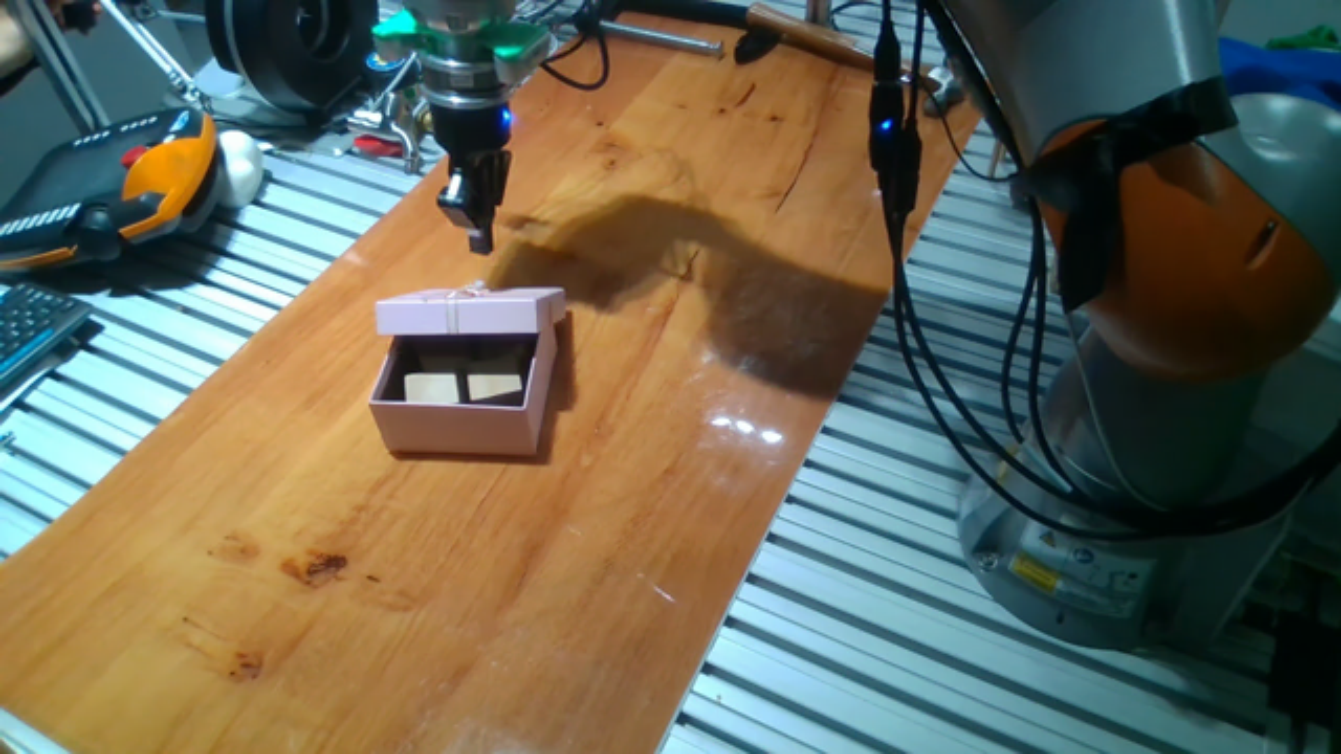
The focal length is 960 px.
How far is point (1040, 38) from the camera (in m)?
0.518
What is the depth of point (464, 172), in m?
0.921
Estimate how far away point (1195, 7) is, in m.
0.490
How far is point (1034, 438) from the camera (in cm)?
71.2
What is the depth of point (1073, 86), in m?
0.512
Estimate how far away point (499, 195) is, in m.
1.007
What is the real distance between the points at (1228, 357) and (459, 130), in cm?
66.6
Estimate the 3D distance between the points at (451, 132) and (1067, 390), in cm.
58.5
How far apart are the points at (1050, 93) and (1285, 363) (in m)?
0.186
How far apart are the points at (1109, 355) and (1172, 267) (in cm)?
6.5
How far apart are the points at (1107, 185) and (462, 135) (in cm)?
59.3
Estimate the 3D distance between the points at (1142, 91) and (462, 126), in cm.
60.1
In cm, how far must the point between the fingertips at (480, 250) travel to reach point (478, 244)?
2.5
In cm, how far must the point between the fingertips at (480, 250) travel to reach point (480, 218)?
5.4
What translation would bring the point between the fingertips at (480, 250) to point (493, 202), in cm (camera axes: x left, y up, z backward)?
-1.8, 4.6, 2.6
